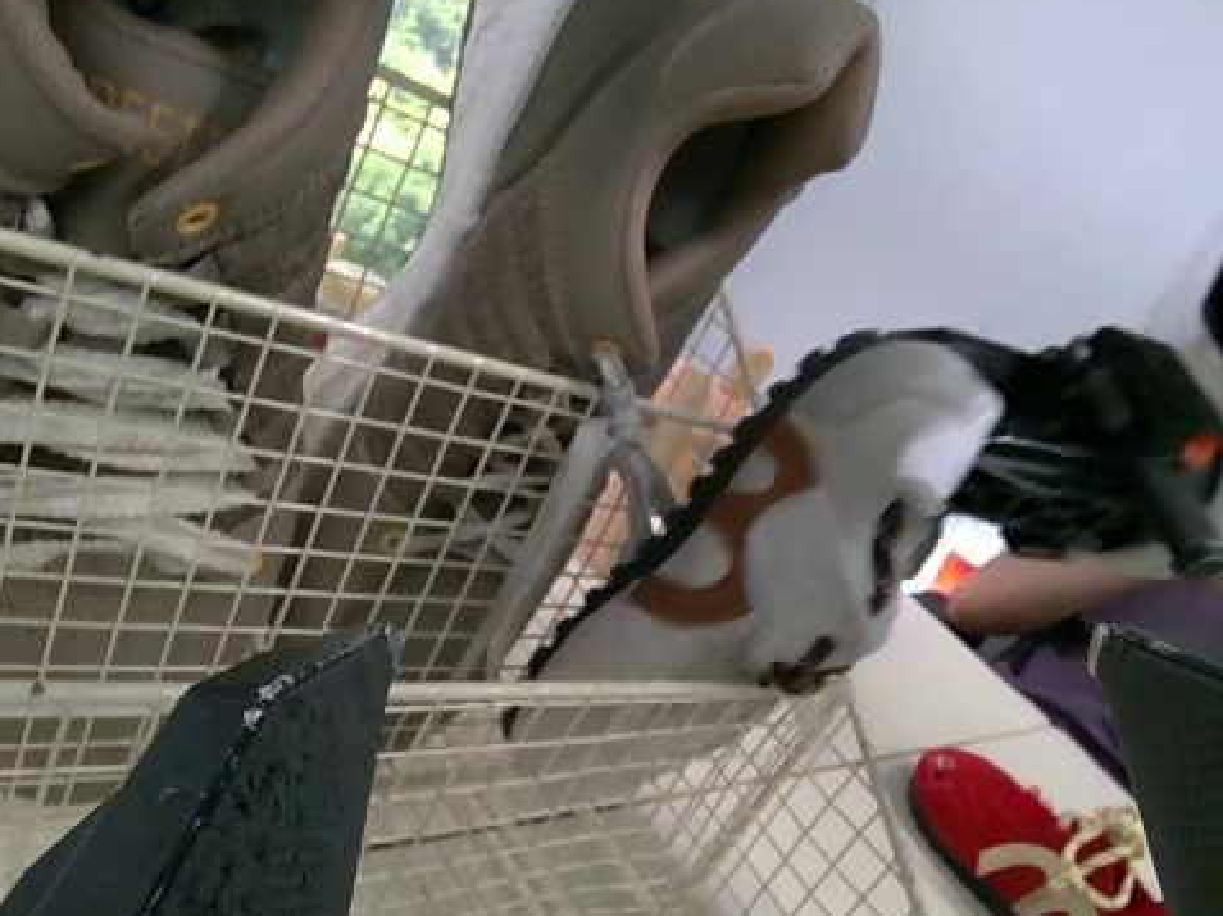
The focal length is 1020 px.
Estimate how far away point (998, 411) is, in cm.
22.7
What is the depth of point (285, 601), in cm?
24.3
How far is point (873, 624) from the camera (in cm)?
22.0
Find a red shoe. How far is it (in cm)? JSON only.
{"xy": [1057, 876], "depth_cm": 46.8}
